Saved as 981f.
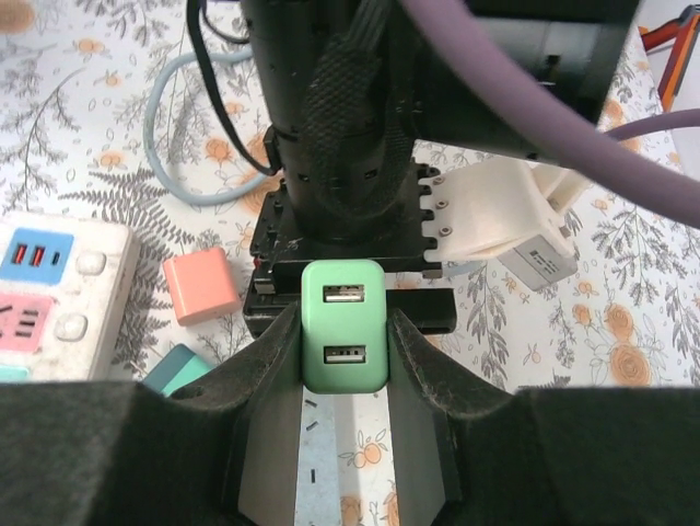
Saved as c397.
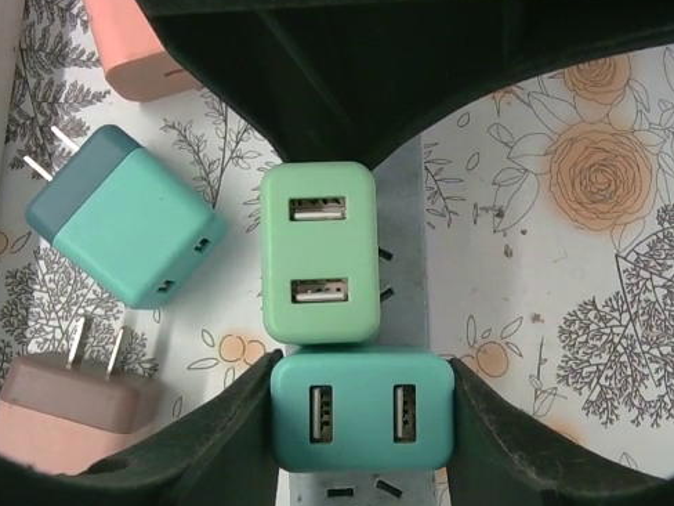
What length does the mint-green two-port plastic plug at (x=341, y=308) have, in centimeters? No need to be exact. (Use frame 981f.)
4
